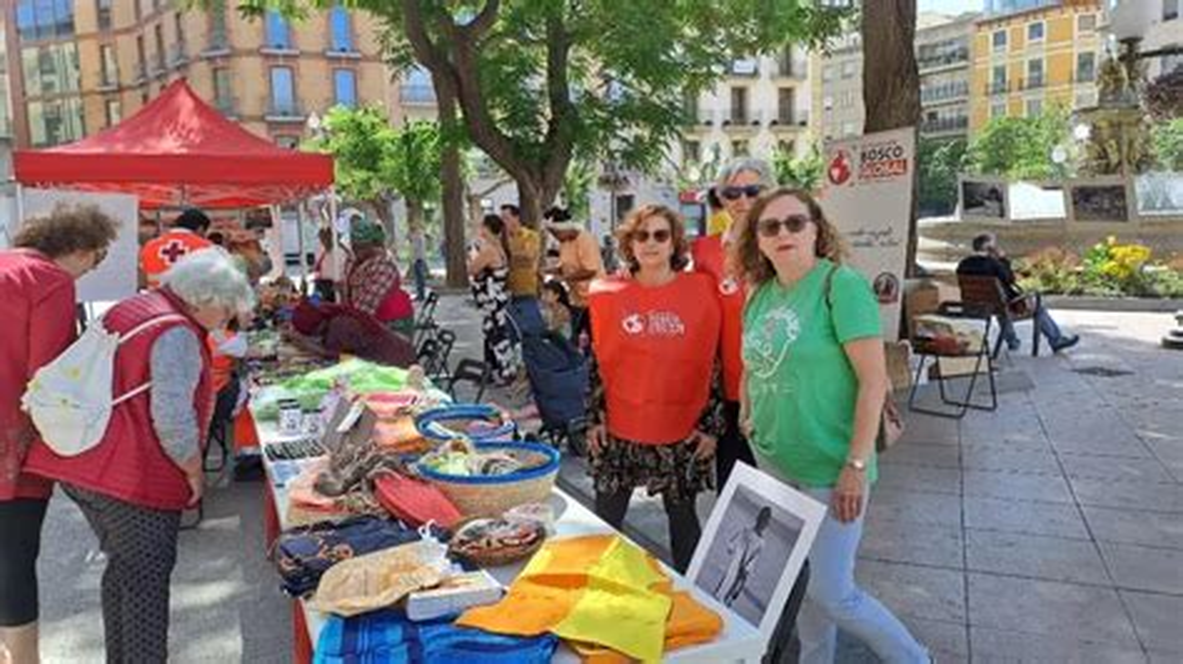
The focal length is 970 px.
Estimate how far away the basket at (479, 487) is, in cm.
260.7
